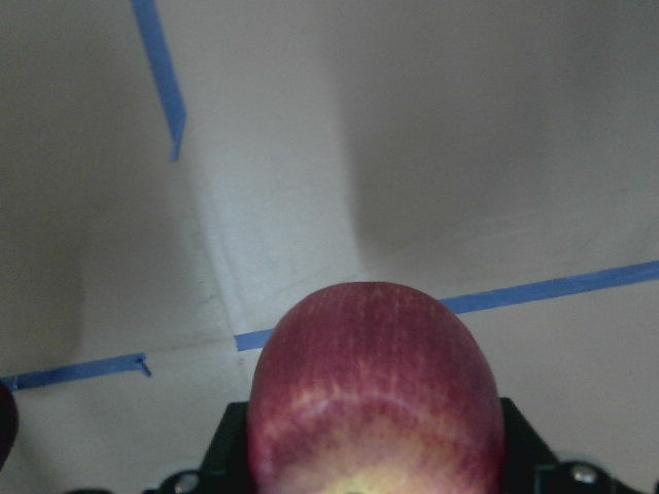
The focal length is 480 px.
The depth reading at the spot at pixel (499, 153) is 0.21 m.
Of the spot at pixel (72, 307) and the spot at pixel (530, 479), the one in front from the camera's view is the spot at pixel (530, 479).
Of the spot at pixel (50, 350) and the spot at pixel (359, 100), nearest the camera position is the spot at pixel (359, 100).
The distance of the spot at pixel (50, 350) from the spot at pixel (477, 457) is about 0.24 m.
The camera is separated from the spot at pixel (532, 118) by 0.21 m.
